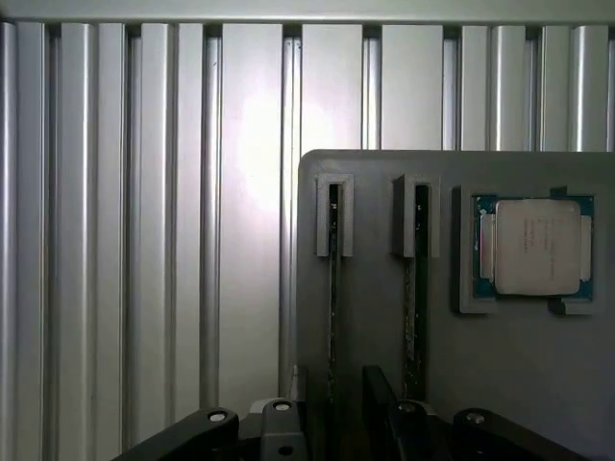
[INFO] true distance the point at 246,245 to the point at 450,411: 12.6 cm.
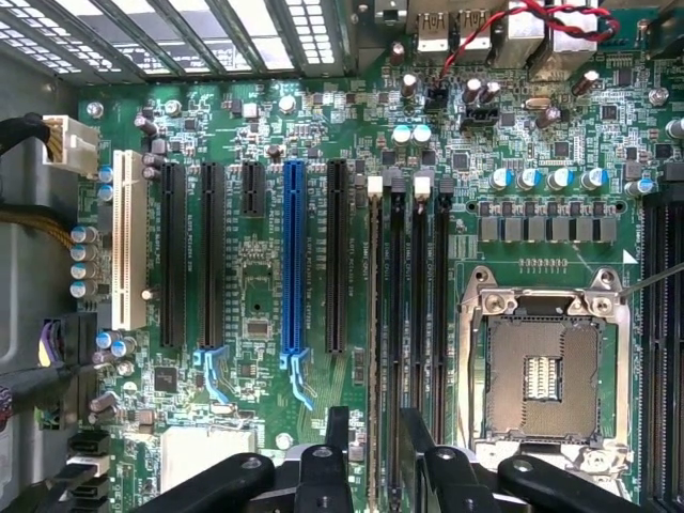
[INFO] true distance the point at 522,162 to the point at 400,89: 6.7 cm.
